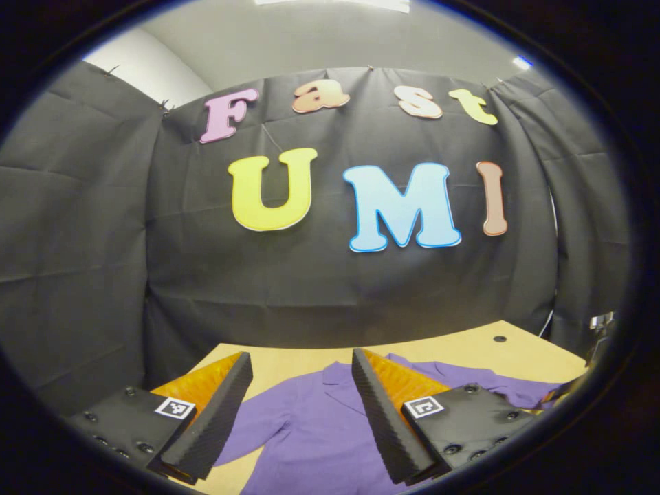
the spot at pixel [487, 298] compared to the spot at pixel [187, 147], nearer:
the spot at pixel [487, 298]
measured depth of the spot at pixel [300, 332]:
71.6 cm
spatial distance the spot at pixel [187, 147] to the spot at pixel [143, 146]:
32.2 cm
